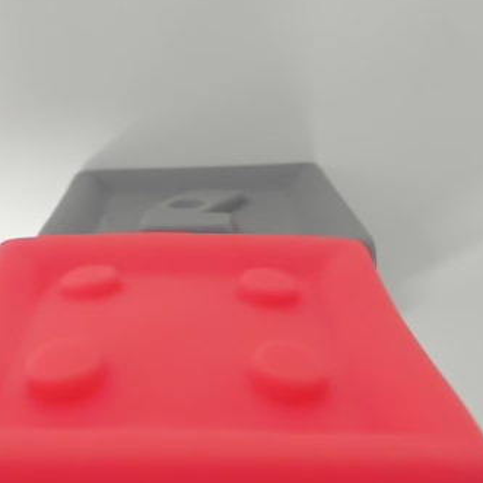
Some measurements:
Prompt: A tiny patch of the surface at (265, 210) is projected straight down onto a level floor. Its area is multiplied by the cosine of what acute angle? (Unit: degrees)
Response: 90

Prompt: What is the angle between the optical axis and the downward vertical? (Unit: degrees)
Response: 19

